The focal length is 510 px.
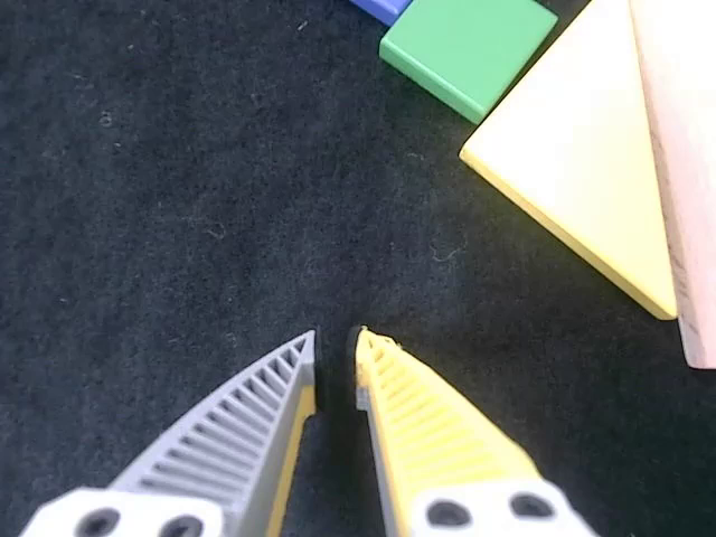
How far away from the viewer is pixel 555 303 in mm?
136

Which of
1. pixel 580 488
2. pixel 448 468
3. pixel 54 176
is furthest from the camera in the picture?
pixel 54 176

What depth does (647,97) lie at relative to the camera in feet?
0.447

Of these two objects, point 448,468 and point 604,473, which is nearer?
point 448,468

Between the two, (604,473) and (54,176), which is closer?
(604,473)

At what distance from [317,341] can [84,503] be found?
73 millimetres

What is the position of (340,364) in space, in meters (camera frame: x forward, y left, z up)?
(0.138, 0.001, -0.028)

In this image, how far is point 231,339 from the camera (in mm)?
141

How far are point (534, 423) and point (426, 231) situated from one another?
58 mm

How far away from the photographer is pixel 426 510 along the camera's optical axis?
0.072m

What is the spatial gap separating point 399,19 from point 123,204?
9.4 centimetres

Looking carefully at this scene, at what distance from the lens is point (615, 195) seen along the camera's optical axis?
132 mm

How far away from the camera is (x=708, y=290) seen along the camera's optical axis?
12.7 centimetres

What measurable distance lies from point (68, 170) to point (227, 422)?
99mm

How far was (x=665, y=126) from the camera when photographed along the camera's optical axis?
0.134 meters

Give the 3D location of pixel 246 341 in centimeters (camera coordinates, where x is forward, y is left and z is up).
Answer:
(14.1, 2.7, -2.2)

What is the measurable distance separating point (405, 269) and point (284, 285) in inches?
1.34

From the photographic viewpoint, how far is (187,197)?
14.7 centimetres

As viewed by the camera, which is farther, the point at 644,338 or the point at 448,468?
the point at 644,338

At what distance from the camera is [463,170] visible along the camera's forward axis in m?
0.143

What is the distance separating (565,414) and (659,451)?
0.025 m

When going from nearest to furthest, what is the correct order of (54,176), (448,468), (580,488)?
(448,468)
(580,488)
(54,176)

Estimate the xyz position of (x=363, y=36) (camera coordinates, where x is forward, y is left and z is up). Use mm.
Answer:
(150, -5, 66)
